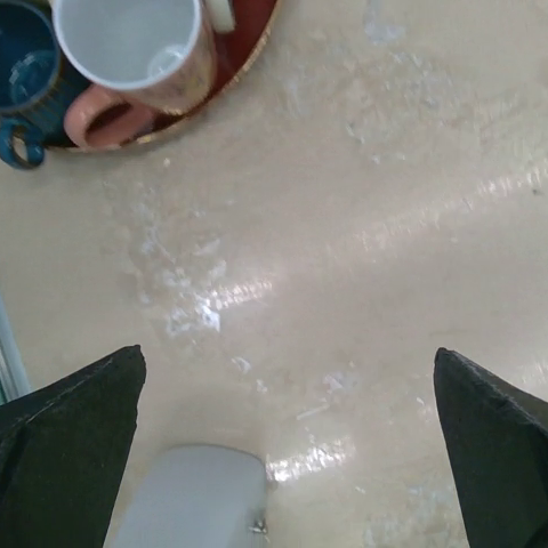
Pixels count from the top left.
Query: The red plate near (238, 45) within 0.66 metres of the fingers' ends? Write 1 for yes and 0 for no.
Result: 1
Query: Could you estimate how far the cream ceramic mug near (167, 85) is from the camera, in metres? Leave out the unit.
Result: 0.276
Query: Which way, and how far, should the hand shift sideways to be centered on the cream ceramic mug near (167, 85), in metres? Leave out the unit. Use signs: + is left.
Result: 0.075
